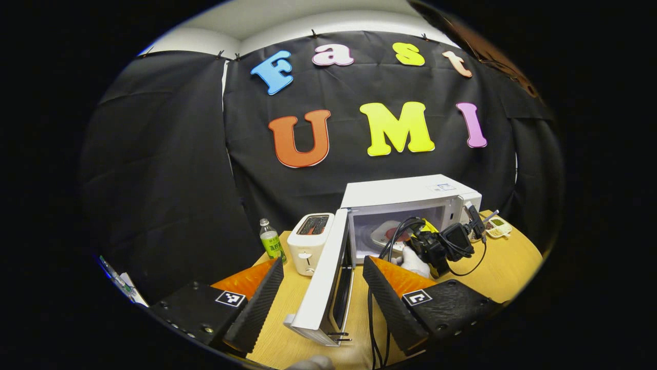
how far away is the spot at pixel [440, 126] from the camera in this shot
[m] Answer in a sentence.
The z-distance from the camera to the spot at pixel [440, 126] is 0.645 m.
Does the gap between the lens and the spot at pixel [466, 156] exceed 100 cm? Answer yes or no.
no
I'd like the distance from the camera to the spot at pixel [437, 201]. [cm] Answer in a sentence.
The spot at pixel [437, 201] has a depth from the camera of 35.4 cm.
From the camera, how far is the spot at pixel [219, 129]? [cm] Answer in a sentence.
From where the picture was taken, the spot at pixel [219, 129] is about 65.7 cm away.
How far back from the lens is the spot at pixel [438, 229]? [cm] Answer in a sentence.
From the viewpoint of this photo, the spot at pixel [438, 229] is 39.9 cm away.
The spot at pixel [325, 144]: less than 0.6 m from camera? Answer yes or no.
no
